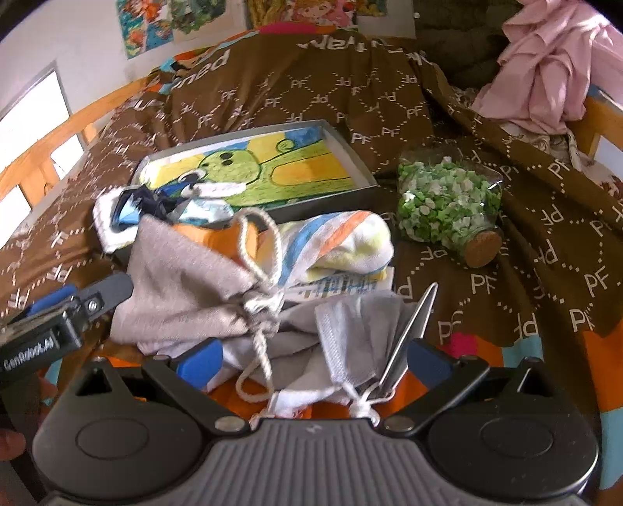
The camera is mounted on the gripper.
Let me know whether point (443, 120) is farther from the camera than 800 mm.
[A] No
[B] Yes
[A] No
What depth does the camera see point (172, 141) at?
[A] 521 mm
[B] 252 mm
[A] 521 mm
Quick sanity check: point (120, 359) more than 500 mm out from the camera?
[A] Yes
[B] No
[B] No
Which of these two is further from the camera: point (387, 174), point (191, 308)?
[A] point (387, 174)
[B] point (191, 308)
[A] point (387, 174)
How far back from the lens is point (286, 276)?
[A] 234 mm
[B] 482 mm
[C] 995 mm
[A] 234 mm
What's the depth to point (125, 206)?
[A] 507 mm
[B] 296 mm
[B] 296 mm
